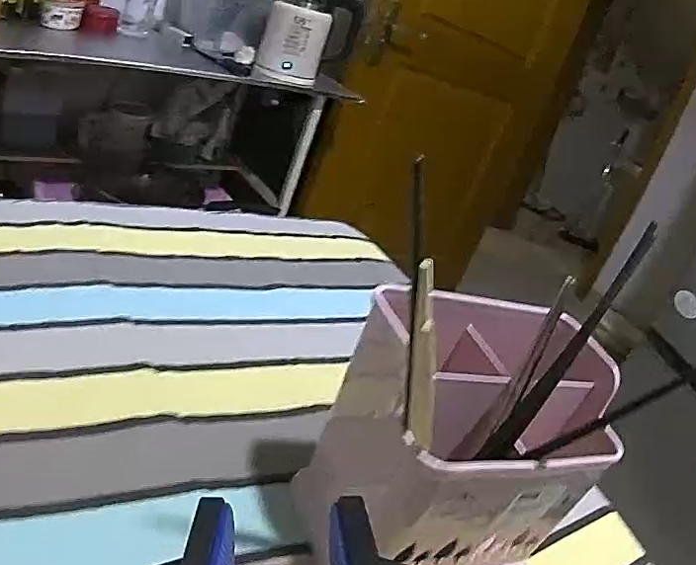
Operator: How far off is the point at <580, 89> from the point at <52, 69>? Use m. Digits only.
Robot: 3.12
Operator: How far off is the point at <561, 241> from the point at <39, 82>? Use m. Digits only.
Robot: 3.27
Operator: How far off is the point at <491, 8> from the point at <9, 94>? Use m. Digits only.
Robot: 1.33
Operator: The point at <580, 89> and the point at <39, 82>: which one is nearer to the camera?
Robot: point at <39, 82>
